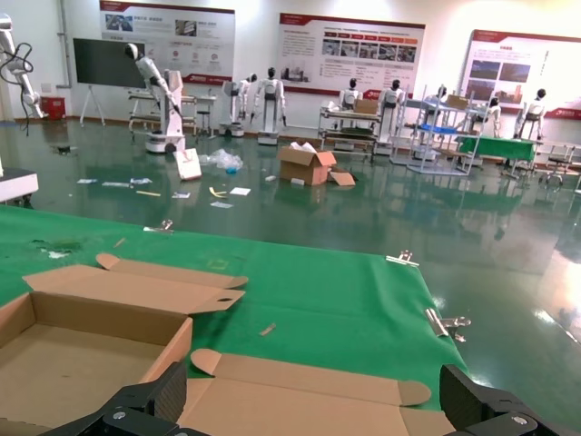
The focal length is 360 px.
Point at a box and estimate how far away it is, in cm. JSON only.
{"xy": [303, 165], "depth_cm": 452.3}
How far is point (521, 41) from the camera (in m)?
5.374
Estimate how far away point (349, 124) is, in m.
6.307
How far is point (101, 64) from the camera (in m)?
6.206
